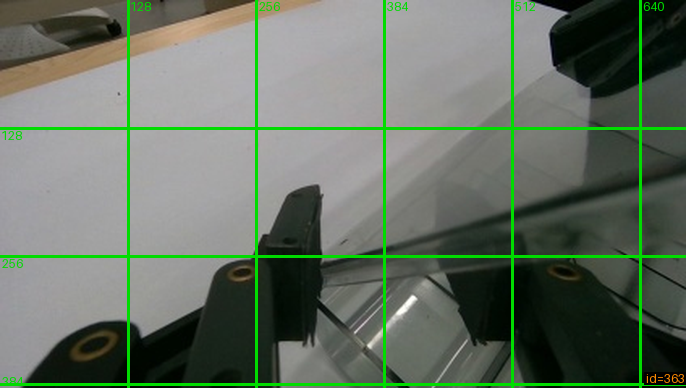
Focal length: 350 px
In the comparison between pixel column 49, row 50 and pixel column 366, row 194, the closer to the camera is pixel column 366, row 194.
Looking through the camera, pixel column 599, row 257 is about 7 inches away.
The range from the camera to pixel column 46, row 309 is 6 inches.
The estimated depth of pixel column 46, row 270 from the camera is 7 inches.
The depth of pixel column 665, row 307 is 7 inches.
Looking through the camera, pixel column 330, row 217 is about 8 inches away.
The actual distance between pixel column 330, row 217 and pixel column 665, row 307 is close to 7 inches.
